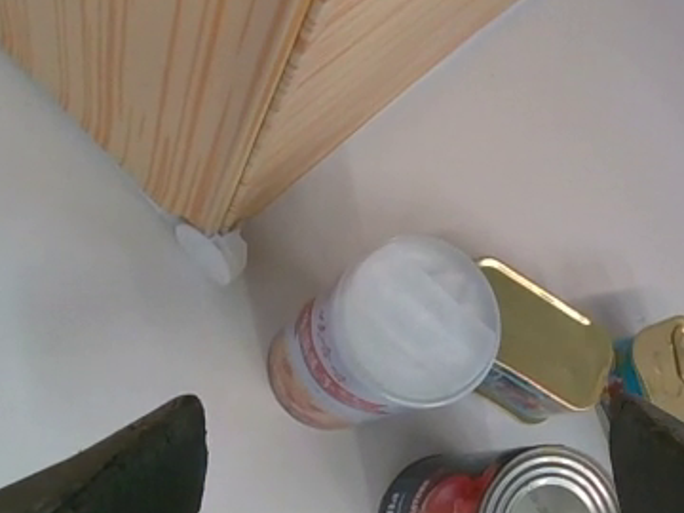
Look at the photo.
<question>is the white-lidded tube too far away for the fingertips if they can only reach 8 centimetres?
[A] No
[B] Yes</question>
<answer>B</answer>
<question>Toward the white-lidded tube: must the gold tin at pixel [555, 354] shift left or right in the frame?
[A] right
[B] left</question>
<answer>B</answer>
<question>Does moving the gripper forward 26 centimetres result in the fingertips stopping short of the gold tin at pixel [555, 354]?
[A] No
[B] Yes</question>
<answer>A</answer>
